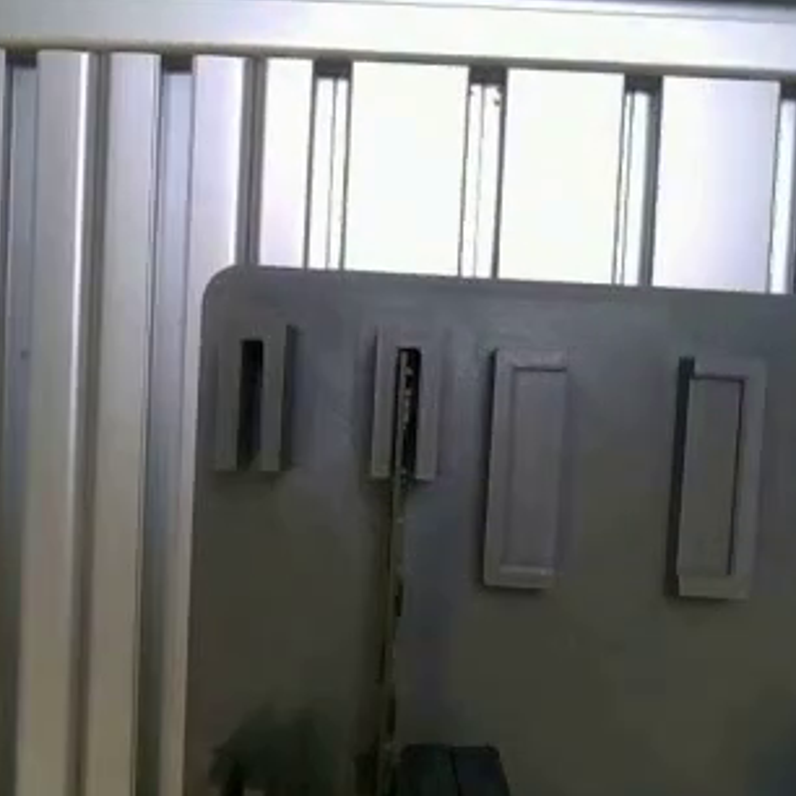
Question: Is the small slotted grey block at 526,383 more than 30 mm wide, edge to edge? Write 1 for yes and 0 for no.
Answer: 0

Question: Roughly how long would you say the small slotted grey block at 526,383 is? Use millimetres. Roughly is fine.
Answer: Approx. 56 mm.

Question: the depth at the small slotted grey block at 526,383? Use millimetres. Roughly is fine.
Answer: Approx. 247 mm.

